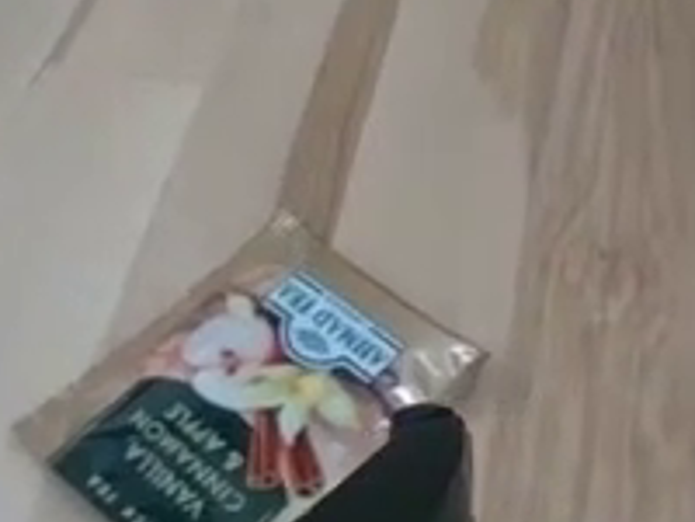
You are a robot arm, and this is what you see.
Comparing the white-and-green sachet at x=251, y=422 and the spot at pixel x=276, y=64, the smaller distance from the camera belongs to the white-and-green sachet at x=251, y=422.
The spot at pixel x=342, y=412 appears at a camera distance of two hundred thirty-three millimetres.
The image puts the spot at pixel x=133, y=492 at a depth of two hundred twenty-seven millimetres.
